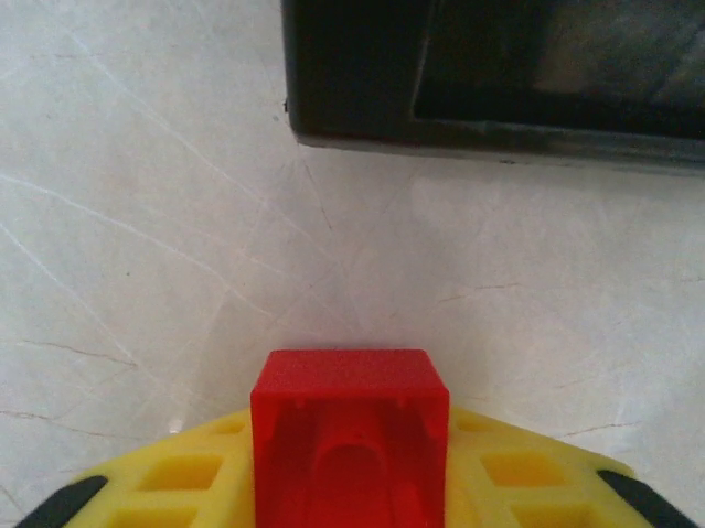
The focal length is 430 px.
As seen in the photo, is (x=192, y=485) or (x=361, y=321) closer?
(x=192, y=485)

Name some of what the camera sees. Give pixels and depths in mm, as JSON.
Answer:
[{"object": "black container", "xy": [495, 76], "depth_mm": 49}, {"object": "red lego", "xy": [350, 441], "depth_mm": 68}]

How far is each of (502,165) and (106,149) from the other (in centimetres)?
7.9

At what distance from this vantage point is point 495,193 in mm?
88

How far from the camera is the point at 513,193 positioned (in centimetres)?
8.8

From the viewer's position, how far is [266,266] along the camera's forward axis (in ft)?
0.290

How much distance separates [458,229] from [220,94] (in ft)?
0.178

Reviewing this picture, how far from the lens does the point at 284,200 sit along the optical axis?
8.7 cm

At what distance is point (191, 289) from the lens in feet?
0.291

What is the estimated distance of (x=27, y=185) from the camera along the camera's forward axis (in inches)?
3.33

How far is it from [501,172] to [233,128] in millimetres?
54

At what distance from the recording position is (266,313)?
90mm

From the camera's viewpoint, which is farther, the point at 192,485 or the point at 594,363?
the point at 594,363

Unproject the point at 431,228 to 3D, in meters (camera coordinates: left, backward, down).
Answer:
(-0.016, -0.089, -0.007)

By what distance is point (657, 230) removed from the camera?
90 millimetres

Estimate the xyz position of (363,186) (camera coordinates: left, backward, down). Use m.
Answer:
(-0.002, -0.087, -0.015)

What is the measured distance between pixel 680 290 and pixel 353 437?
0.077 meters
